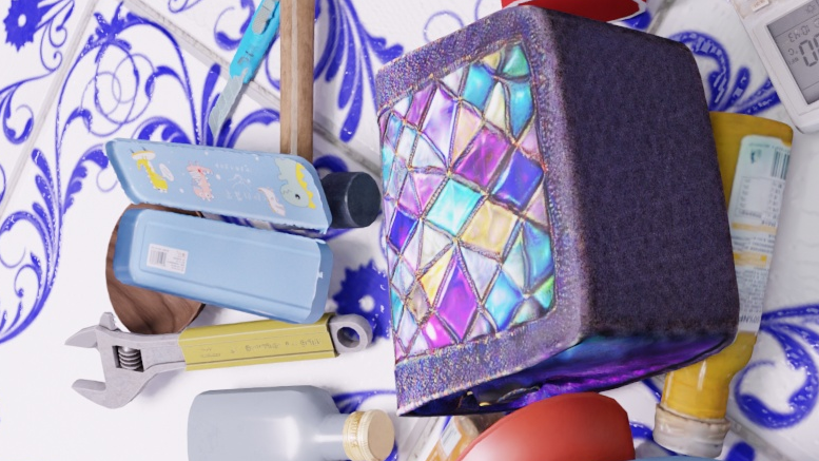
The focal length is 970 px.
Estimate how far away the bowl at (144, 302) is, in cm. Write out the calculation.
Endpoints: (152, 204), (152, 335)
Real size: about 10.5 cm
Size in the image = 335 - 204 = 131 px
Distance from the camera = focal length * real size / size in the image = 970 * 10.5 / 131 = 77.7 cm
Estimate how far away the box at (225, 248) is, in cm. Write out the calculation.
Endpoints: (114, 255), (331, 254)
Real size: about 15.9 cm
Size in the image = sqrt((331 - 114)^2 + (255 - 254)^2) = 217 px
Distance from the camera = focal length * real size / size in the image = 970 * 15.9 / 217 = 71.1 cm
